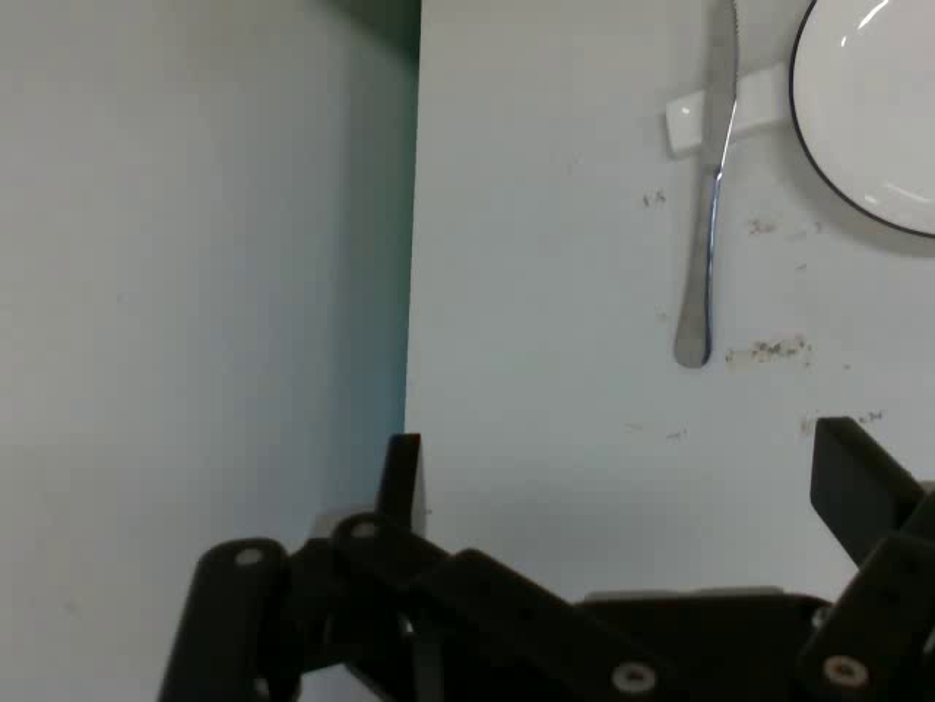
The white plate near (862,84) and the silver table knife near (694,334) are 16 cm apart.
